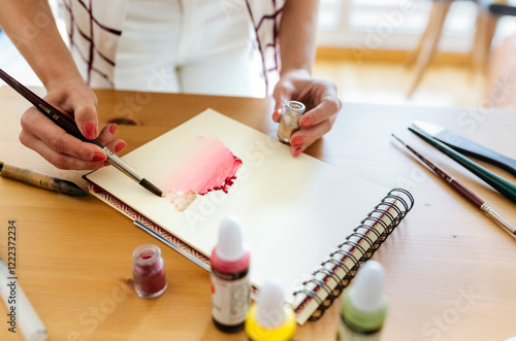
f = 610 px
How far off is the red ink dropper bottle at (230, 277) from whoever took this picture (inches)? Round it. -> Roughly 15 inches from the viewpoint.
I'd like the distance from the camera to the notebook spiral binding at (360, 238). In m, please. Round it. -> It's about 0.45 meters away.
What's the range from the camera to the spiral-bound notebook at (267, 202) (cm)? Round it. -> Around 48 centimeters.
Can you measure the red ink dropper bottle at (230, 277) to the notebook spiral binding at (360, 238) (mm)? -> About 120 millimeters apart.
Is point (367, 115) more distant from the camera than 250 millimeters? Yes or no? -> Yes.
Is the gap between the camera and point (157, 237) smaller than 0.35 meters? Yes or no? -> No.
